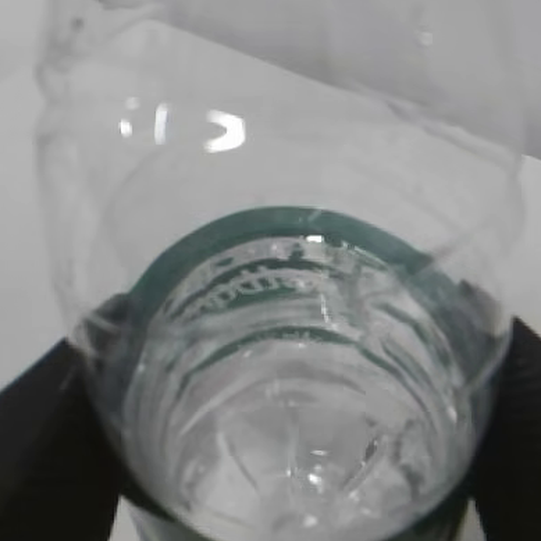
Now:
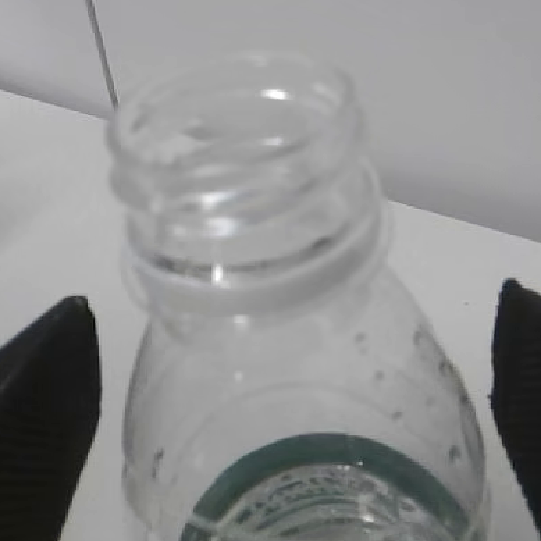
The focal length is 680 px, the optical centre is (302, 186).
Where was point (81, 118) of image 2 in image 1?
out of view
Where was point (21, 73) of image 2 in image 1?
out of view
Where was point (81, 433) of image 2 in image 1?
on the gripper
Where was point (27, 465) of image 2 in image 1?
on the gripper
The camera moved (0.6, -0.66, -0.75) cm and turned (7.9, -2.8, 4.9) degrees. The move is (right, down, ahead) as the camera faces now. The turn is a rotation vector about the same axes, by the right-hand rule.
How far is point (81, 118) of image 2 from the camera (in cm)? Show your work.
Same point in image 1: out of view, so can't triangulate
Estimated depth ≈ 48.8 cm
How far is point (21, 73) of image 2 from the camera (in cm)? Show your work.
Same point in image 1: out of view, so can't triangulate
Estimated depth ≈ 54.1 cm
